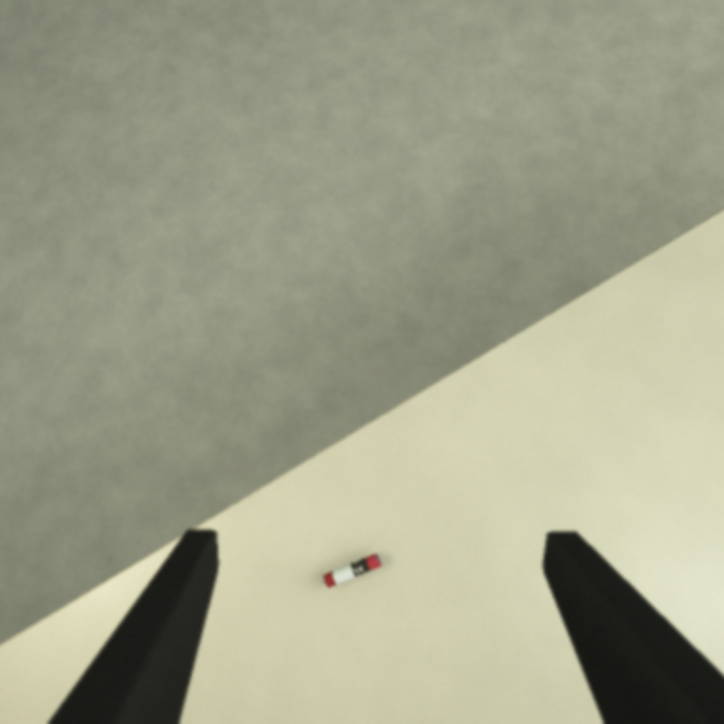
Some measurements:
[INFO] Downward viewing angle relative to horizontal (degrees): 73°
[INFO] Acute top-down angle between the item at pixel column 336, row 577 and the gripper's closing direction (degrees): 22°
